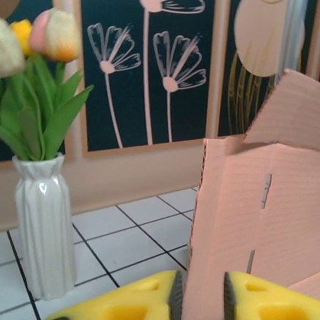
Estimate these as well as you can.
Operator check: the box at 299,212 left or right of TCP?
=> right
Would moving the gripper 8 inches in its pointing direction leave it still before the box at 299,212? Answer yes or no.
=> No.
